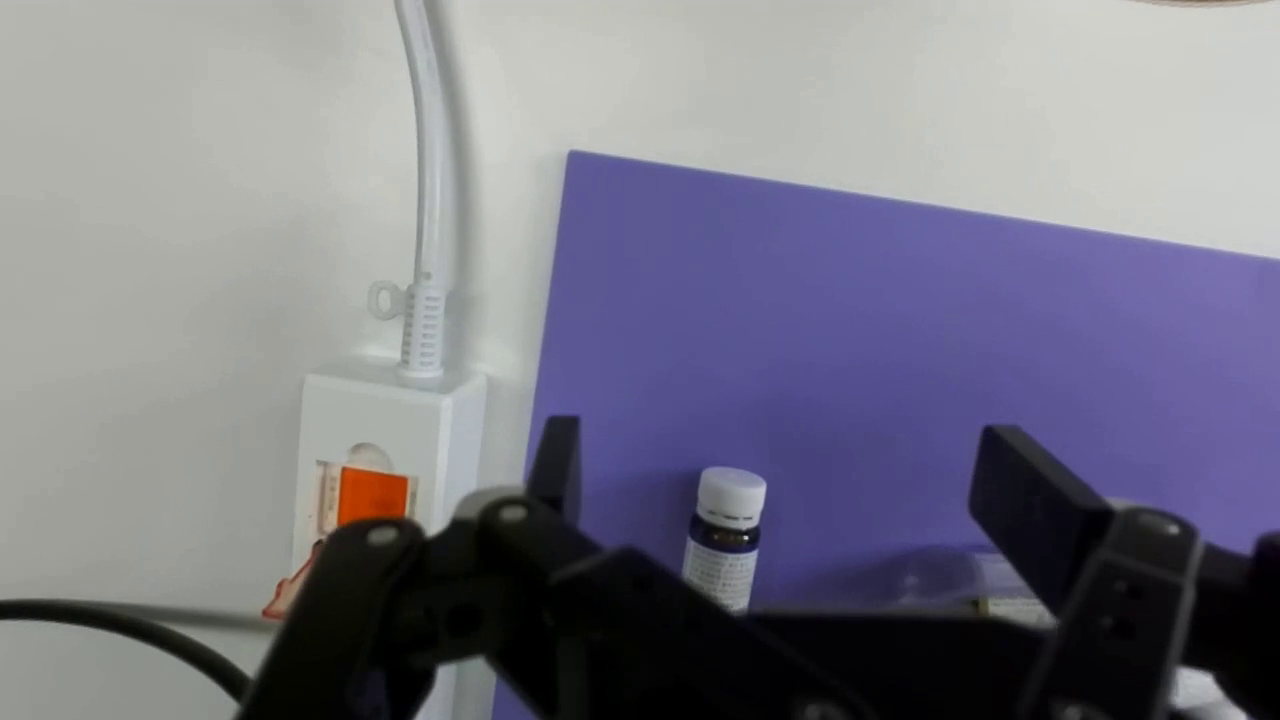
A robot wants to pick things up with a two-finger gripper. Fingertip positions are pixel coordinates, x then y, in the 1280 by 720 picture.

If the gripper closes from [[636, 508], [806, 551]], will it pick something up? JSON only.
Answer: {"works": true}

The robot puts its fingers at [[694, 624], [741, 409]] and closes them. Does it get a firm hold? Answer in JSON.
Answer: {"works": true}

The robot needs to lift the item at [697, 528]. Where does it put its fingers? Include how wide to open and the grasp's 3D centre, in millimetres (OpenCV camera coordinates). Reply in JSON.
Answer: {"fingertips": [[658, 511], [787, 532]], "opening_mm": 46, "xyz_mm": [28, 55, 256]}

